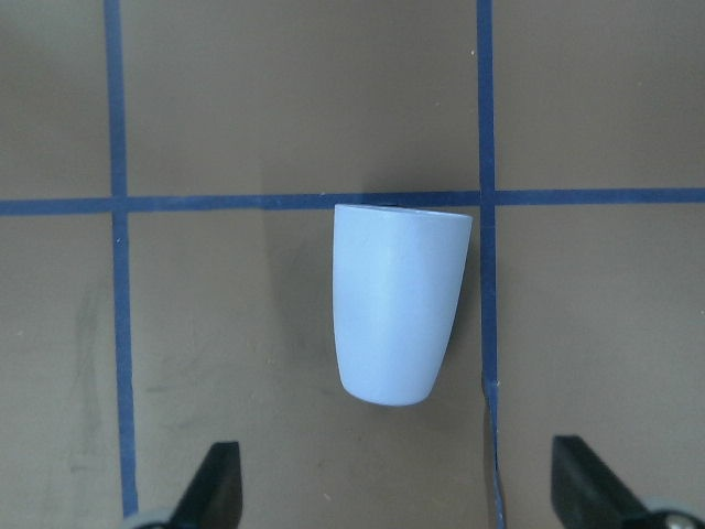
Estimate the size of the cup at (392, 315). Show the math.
Actual size: about 10.9 cm
Edge pixels: (383, 403), (404, 208)
Apparent size = sqrt((404 - 383)^2 + (403 - 208)^2) = 196 px
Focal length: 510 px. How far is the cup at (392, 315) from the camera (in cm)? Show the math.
Distance from the camera = focal length * actual size / apparent size = 510 * 10.9 / 196 = 28.4 cm
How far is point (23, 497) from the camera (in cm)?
33.2
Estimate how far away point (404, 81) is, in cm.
32.9
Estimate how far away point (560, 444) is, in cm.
14.1
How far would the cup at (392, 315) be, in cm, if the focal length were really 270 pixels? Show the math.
Distance from the camera = focal length * actual size / apparent size = 270 * 10.9 / 196 = 15.0 cm
